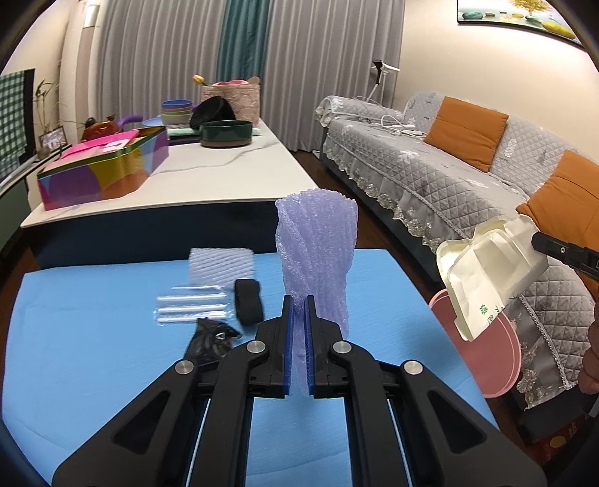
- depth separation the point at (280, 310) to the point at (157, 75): 1000 millimeters
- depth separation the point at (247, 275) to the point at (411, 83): 1270 millimeters
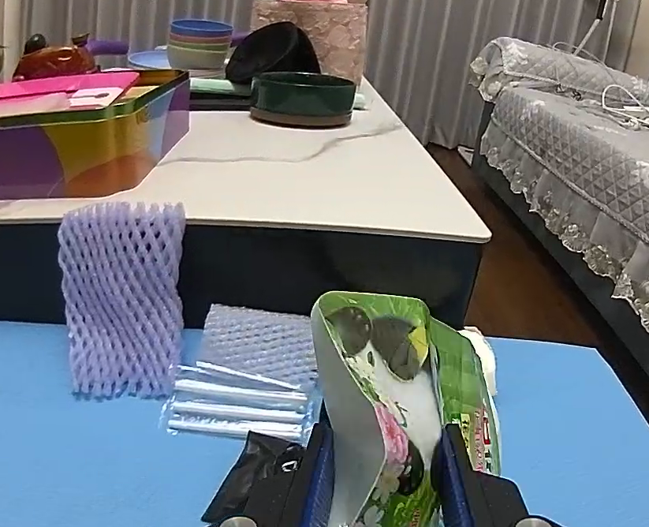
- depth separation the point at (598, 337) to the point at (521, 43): 568 millimeters
